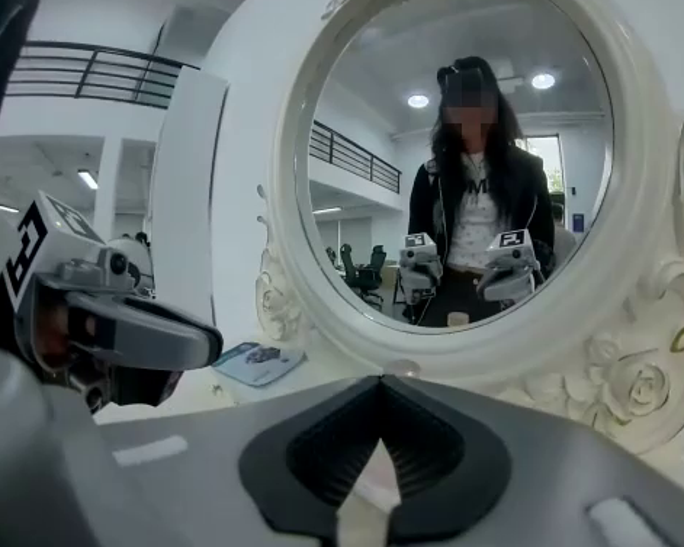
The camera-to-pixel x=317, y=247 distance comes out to 14.5 inches.
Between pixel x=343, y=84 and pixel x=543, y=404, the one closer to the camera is pixel x=543, y=404.
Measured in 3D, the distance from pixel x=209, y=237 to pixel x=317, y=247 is 32.1 inches.
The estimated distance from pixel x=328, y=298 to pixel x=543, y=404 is 11.0 inches.
